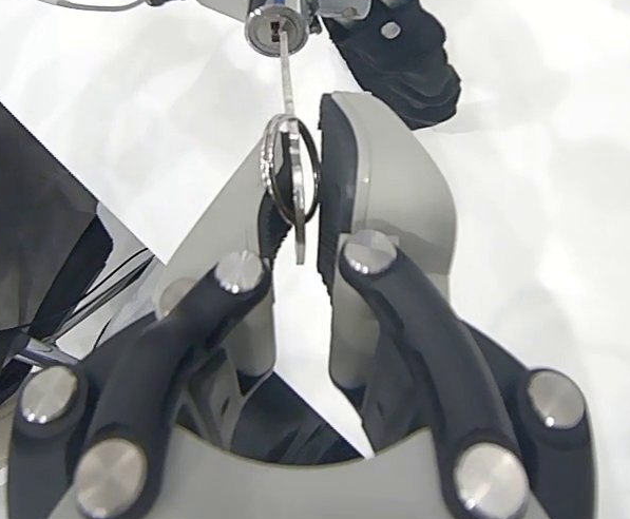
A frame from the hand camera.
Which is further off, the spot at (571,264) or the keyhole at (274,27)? The spot at (571,264).
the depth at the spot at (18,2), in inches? 19.7 in.
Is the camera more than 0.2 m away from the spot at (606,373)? Yes.
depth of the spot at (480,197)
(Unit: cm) 37.9 cm.
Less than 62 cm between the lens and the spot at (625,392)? Yes.
